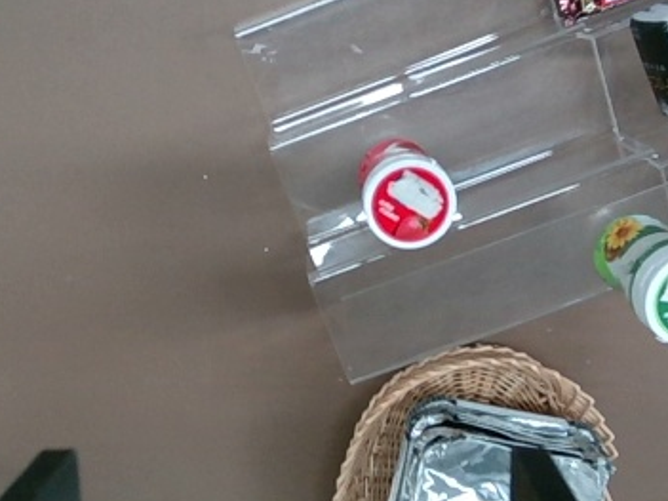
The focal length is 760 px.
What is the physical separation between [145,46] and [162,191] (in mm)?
112

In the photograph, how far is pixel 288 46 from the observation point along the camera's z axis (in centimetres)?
55.8

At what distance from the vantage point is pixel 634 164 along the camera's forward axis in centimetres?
55.7

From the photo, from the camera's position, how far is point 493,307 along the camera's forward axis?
0.507 metres

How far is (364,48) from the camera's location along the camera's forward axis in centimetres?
55.5

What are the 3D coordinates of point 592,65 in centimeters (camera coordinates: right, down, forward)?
(19.7, -14.1, 56.4)

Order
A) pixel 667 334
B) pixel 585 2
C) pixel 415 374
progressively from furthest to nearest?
pixel 415 374 > pixel 585 2 > pixel 667 334

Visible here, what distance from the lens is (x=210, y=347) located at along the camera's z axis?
63.7cm

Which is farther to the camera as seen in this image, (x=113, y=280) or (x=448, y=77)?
(x=113, y=280)

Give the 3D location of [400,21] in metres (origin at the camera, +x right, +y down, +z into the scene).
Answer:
(0.049, -0.170, 0.549)

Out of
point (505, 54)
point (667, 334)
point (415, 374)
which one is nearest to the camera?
point (667, 334)

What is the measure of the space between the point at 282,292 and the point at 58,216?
0.617 ft

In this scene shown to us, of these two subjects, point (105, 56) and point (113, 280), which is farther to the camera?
point (113, 280)

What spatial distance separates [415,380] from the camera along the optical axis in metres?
0.617

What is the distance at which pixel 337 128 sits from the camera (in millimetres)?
573

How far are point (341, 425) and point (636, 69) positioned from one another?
1.236ft

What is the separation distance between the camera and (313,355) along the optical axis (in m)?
0.641

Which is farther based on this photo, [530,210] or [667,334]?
[530,210]

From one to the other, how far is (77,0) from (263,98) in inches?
6.03

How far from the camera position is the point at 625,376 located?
644 mm

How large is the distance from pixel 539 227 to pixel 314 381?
244 millimetres

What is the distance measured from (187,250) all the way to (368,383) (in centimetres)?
19.0

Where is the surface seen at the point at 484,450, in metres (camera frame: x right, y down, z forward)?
(0.112, 0.149, 0.574)
